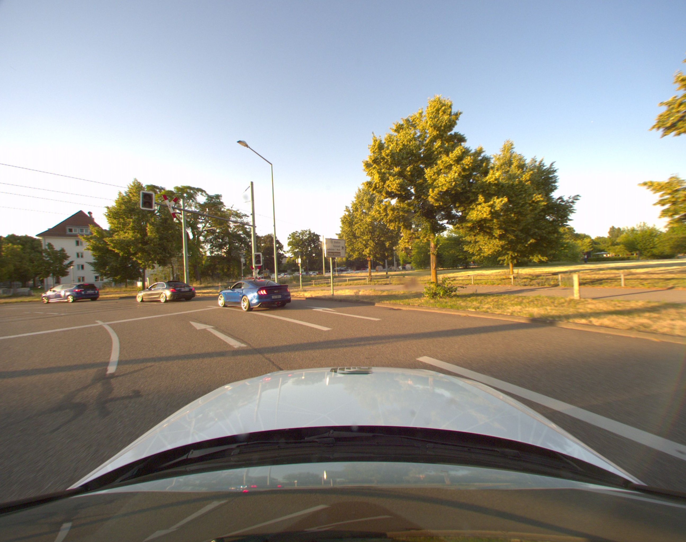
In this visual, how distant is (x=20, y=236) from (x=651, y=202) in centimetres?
13163

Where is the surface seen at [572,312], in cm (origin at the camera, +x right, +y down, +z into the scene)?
(620, 118, 709)

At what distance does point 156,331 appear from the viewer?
733 centimetres

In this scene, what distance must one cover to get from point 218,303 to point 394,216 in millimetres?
10874

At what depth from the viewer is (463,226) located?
38.7 feet

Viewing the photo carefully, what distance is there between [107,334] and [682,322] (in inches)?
557

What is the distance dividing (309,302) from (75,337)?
822 centimetres

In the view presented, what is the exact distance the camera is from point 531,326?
6293 millimetres

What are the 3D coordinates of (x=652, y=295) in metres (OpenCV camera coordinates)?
(10.83, 0.92, 9.13)

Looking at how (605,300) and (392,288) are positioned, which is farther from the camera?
(392,288)

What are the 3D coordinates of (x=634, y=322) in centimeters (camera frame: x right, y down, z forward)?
(640, 117, 574)

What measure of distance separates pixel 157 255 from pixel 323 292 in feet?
63.1

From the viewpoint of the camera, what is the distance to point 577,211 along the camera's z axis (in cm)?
1488

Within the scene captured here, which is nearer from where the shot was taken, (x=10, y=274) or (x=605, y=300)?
(x=605, y=300)

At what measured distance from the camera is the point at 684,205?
19.9 ft

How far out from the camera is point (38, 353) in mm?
5515

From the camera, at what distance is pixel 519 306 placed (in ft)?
28.1

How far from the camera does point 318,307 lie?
1116 centimetres

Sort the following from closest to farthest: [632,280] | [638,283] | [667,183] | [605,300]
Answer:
1. [667,183]
2. [605,300]
3. [638,283]
4. [632,280]

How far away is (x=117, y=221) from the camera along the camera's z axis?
24108 mm

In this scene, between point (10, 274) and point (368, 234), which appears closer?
point (368, 234)

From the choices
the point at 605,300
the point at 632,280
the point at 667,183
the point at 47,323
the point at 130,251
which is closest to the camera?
the point at 667,183

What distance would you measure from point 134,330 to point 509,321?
1072 cm
